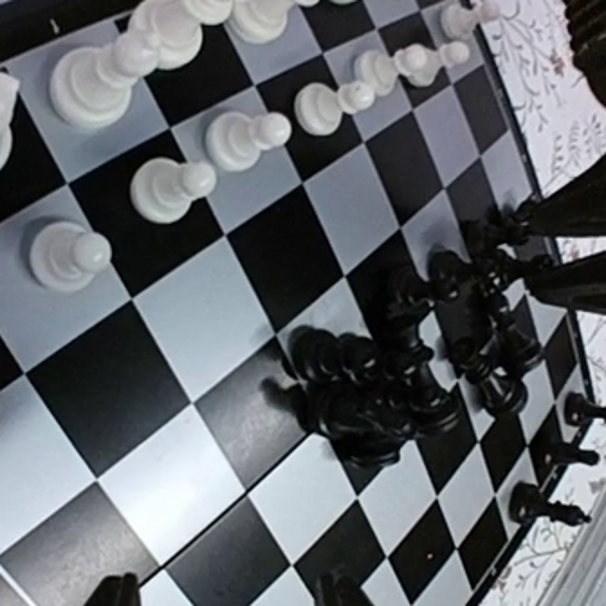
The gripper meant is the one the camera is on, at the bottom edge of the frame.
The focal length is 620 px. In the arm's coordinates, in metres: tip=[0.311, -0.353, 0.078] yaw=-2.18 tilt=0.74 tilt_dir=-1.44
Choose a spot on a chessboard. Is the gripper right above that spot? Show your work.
Chessboard: at (121, 435)
Spot straight below the gripper: (99, 510)
Gap right in the image ≈ 0.007 m
Gap up in the image ≈ 0.018 m
Image right, in the arm's axes = (cos(yaw), sin(yaw)) = (cos(-2.18), sin(-2.18)) = (-0.572, -0.820)
Image up, in the arm's axes = (-sin(yaw), cos(yaw)) = (0.820, -0.572)
Move = gap right × image right + gap up × image up = 0.007 × (-0.572, -0.820) + 0.018 × (0.820, -0.572) = (0.011, -0.016) m
Target = tip + move = (0.311, -0.353) + (0.011, -0.016) = (0.322, -0.369) m
Distance to move = √(0.011² + (-0.016)²) = 0.019 m
Lined up (within 0.02 m)? 0.019 < 0.02, so yes
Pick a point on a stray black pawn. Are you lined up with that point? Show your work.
Stray black pawn: at (579, 412)
Spot straight below the gripper: (99, 510)
Gap right in the image ≈ 0.246 m
Gap up in the image ≈ -0.004 m
Image right, in the arm's axes = (cos(yaw), sin(yaw)) = (cos(-2.18), sin(-2.18)) = (-0.572, -0.820)
Image up, in the arm's axes = (-sin(yaw), cos(yaw)) = (0.820, -0.572)
Move = gap right × image right + gap up × image up = 0.246 × (-0.572, -0.820) + (-0.004) × (0.820, -0.572) = (-0.144, -0.199) m
Target = tip + move = (0.311, -0.353) + (-0.144, -0.199) = (0.167, -0.552) m
Distance to move = √((-0.144)² + (-0.199)²) = 0.246 m
Lined up (within 0.02 m)? 0.246 ≥ 0.02, so no
